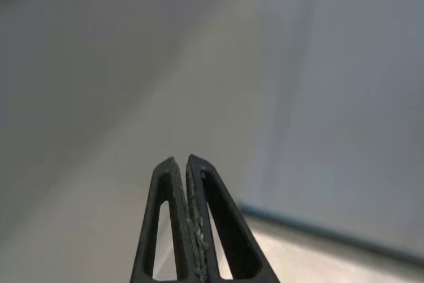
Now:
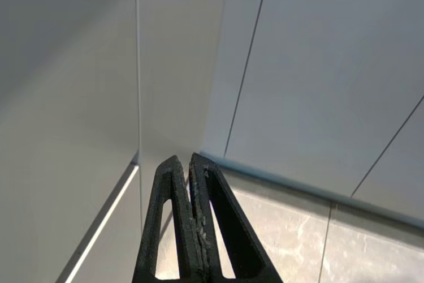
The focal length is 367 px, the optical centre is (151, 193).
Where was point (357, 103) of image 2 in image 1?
[399, 151]
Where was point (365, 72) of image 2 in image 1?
[406, 121]
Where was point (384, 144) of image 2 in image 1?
out of view
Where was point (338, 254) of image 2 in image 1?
out of view
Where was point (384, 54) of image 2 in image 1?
out of view
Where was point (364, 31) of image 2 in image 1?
[402, 82]
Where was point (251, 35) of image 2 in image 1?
[284, 89]
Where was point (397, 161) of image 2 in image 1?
out of view
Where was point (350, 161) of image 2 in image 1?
[396, 209]
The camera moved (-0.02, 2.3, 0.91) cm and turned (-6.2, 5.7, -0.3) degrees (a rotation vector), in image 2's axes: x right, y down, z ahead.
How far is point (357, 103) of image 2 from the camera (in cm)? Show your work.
In image 1: (399, 151)
Lens distortion: too large to triangulate
Estimated depth ~ 70.2 cm
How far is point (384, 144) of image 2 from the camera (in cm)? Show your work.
In image 1: out of view, so can't triangulate
Estimated depth ~ 74.6 cm
